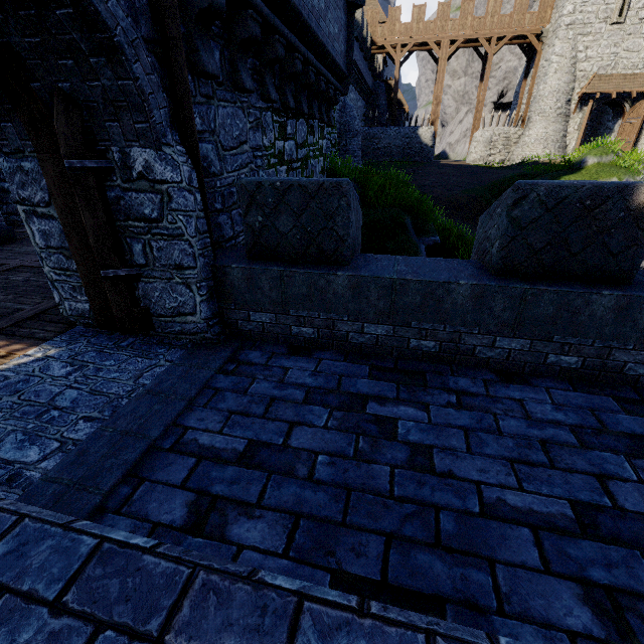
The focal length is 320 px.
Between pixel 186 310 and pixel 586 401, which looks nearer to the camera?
pixel 586 401

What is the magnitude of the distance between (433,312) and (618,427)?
197cm

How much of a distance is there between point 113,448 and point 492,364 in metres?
3.99

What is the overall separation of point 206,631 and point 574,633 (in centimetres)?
201

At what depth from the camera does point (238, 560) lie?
202 centimetres

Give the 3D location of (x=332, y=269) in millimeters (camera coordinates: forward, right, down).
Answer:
(3873, 127, -635)

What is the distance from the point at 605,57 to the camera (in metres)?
24.4

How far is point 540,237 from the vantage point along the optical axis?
3350 millimetres

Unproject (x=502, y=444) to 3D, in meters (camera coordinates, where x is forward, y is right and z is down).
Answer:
(2.82, 1.58, 1.07)

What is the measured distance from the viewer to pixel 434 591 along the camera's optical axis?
1.87 metres

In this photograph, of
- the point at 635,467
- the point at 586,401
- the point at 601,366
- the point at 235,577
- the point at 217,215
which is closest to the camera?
the point at 235,577

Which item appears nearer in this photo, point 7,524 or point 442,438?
point 7,524

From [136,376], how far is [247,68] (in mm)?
4501

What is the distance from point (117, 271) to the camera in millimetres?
3904

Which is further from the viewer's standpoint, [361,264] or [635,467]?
[361,264]

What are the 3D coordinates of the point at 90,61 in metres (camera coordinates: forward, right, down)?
(2.85, -2.05, -2.30)

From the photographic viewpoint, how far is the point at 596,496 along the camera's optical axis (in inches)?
93.9

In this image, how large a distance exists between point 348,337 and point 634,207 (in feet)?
10.2

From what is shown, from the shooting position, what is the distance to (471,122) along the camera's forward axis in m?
56.1

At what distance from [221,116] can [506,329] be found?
4.52 meters

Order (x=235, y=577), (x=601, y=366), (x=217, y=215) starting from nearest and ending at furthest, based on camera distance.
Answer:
1. (x=235, y=577)
2. (x=601, y=366)
3. (x=217, y=215)

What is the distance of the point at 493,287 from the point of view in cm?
341

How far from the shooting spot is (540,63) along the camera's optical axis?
89.8 feet
